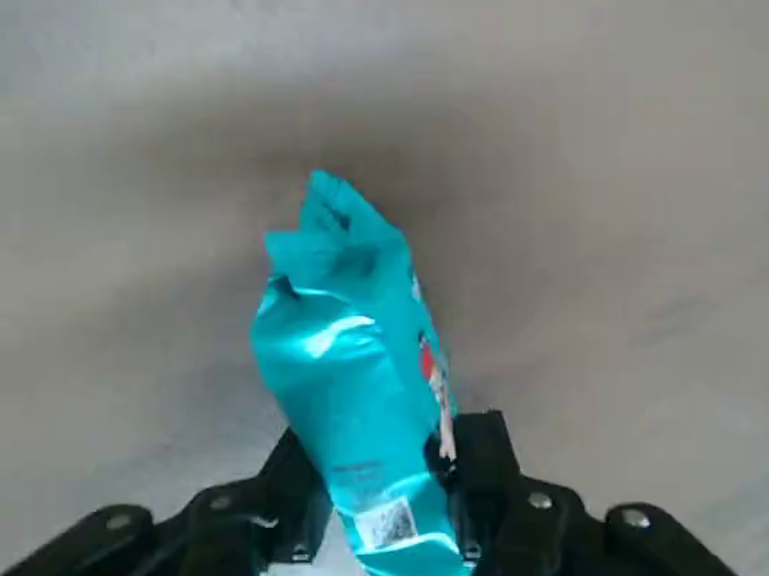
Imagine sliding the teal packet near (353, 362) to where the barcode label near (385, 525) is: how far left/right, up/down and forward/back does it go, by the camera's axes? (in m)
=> 0.005 m to the right, then 0.038 m down, then 0.014 m forward
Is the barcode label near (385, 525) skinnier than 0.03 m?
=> yes
